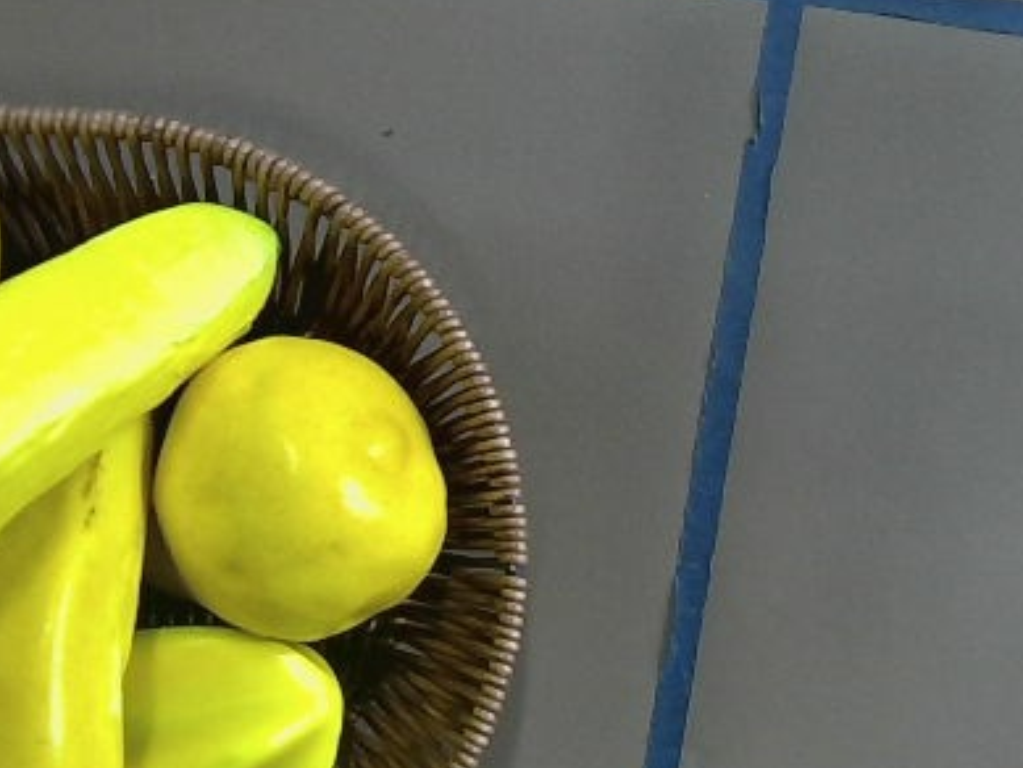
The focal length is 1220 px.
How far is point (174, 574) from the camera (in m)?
0.299
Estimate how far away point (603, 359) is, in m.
0.358
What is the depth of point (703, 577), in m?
0.359
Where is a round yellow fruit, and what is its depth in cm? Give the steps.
Location: (290, 482)
Opposite edges: (239, 349), (350, 627)
Apparent size = sqrt((350 - 239)^2 + (627 - 349)^2) = 299 px
Physical size: about 7.4 cm
Depth = focal length * physical size / apparent size = 1220 * 7.4 / 299 = 30.2 cm
